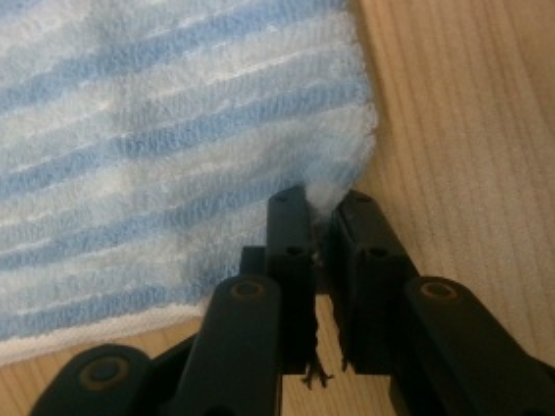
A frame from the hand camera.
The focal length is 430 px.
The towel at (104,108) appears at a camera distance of ten centimetres.
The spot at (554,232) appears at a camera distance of eleven centimetres.
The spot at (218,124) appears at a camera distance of nine centimetres.
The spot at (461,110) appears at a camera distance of ten centimetres.
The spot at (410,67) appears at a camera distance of ten centimetres.
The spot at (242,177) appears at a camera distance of nine centimetres.
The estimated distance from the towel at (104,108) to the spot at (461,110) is eight centimetres.
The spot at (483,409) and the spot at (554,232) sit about eight centimetres from each other.
